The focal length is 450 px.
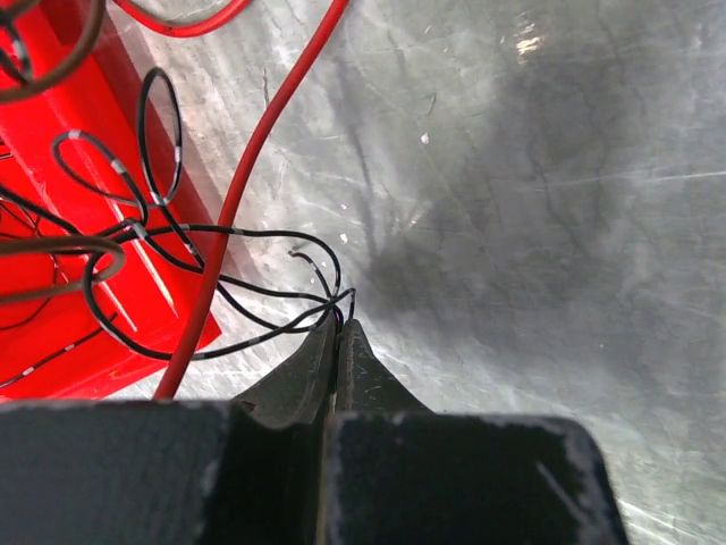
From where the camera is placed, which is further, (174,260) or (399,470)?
(174,260)

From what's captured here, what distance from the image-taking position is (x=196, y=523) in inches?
1.20

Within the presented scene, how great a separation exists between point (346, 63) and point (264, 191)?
0.180 feet

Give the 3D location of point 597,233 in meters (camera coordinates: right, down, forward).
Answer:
(0.056, -0.010, 0.104)

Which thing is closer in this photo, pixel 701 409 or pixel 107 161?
pixel 701 409

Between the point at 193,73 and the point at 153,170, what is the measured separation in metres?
0.038

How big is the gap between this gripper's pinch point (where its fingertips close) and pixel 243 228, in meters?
0.055

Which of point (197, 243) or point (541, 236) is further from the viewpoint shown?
point (197, 243)

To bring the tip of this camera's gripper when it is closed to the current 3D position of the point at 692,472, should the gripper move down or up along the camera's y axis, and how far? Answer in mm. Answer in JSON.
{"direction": "down", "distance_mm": 38}

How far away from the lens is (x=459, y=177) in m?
0.114

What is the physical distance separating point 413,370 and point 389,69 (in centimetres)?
10.1

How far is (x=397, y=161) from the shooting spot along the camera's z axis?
12.1 cm

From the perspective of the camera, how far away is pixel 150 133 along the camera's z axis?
157mm

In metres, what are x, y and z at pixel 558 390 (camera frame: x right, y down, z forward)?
(0.060, 0.035, 0.133)

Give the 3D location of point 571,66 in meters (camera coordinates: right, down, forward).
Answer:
(0.043, -0.043, 0.090)

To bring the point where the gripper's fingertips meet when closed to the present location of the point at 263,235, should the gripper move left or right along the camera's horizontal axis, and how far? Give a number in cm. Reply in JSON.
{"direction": "left", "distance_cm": 2.9}

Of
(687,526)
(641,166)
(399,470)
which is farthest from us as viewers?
(687,526)

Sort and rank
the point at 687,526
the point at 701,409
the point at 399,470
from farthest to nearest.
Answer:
the point at 687,526 > the point at 701,409 > the point at 399,470

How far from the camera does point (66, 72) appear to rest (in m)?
0.129

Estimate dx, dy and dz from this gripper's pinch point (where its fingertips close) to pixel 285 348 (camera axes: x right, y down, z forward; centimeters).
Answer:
(-2.8, 1.4, 4.6)

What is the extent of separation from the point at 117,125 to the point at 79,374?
0.088 metres

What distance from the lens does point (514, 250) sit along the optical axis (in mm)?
117

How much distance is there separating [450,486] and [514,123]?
0.090 meters

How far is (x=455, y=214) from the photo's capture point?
0.394 ft

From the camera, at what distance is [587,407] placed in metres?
0.131

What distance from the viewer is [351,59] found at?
11.2cm

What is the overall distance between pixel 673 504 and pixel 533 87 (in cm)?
13.0
